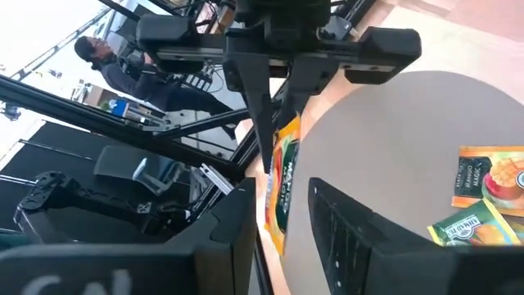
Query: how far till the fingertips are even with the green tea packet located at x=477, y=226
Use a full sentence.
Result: The approach-axis offset between the TCP and the green tea packet located at x=477, y=226 is 4.3 in.
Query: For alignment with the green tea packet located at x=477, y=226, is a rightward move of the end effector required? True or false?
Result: True
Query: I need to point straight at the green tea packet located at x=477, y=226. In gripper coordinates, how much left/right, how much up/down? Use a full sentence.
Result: The alignment correction needed for the green tea packet located at x=477, y=226 in the end effector's frame is 7.5 in right and 3.9 in down.
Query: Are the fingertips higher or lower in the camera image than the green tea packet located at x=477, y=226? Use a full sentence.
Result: In the camera image, the fingertips appear higher than the green tea packet located at x=477, y=226.
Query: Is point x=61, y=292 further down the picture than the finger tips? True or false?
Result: True.
